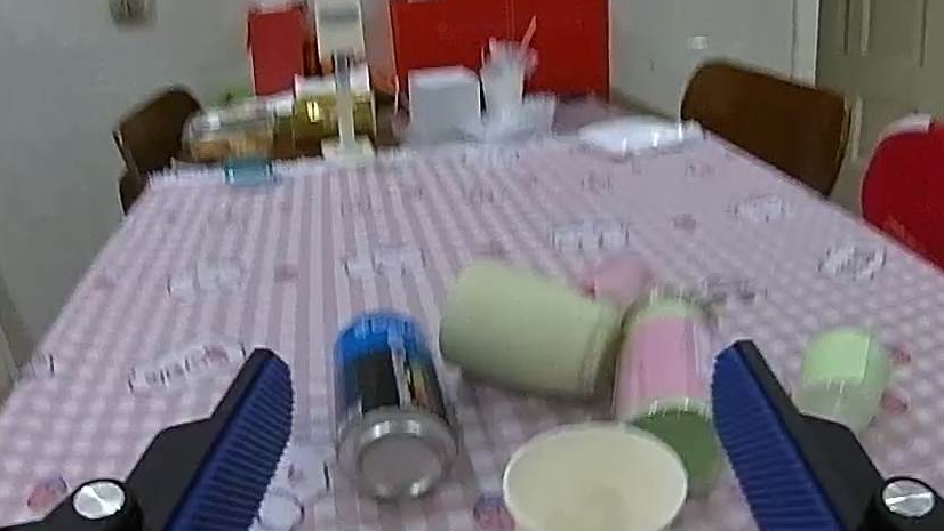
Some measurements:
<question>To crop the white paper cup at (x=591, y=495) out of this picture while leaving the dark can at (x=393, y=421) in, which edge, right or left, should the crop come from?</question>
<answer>Right.</answer>
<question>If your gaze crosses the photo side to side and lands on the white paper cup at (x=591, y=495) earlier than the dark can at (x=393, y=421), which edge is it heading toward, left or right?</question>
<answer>Left.</answer>
